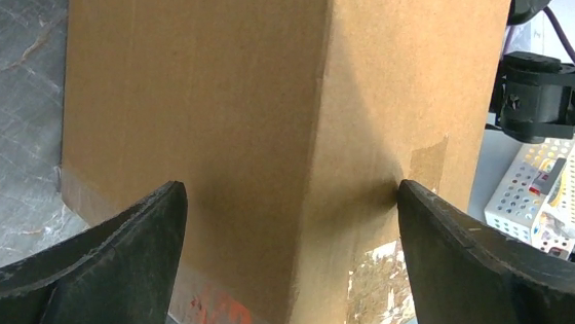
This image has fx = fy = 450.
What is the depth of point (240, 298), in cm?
13.4
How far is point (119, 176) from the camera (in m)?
0.191
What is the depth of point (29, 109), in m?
0.241
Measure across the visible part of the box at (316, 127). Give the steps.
Real span ≈ 20.7 cm
Endpoints: (65, 115), (480, 135)
Apparent span = √((480 - 65)² + (135 - 115)²) = 415 px
